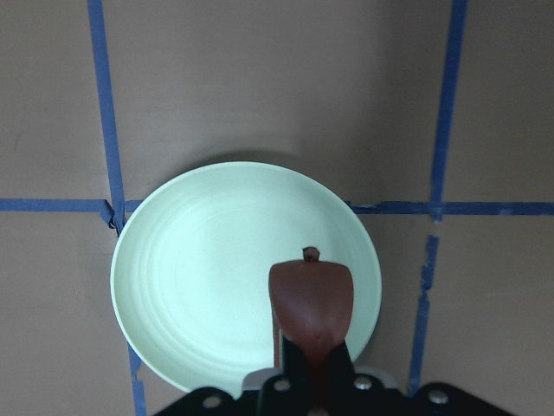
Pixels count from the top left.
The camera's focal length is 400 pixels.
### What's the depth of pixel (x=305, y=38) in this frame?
It's roughly 296 millimeters from the lens.

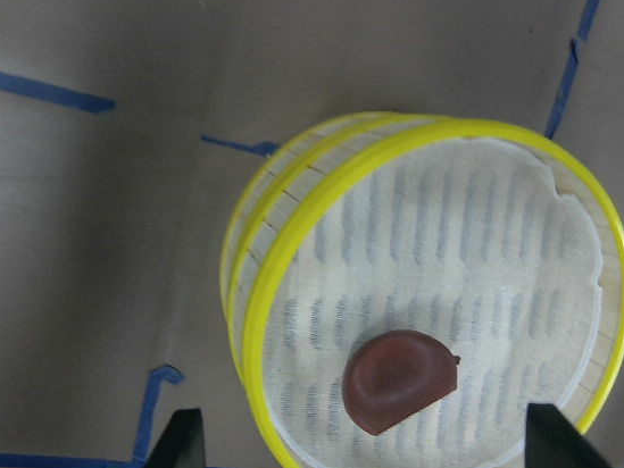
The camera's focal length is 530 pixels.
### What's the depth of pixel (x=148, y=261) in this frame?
It's roughly 341 millimeters from the lens.

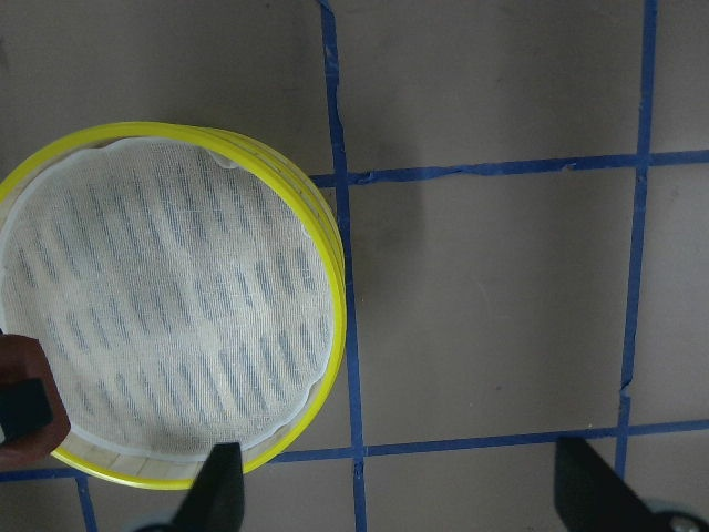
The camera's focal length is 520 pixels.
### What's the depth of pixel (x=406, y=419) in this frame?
It's roughly 442 millimeters from the lens.

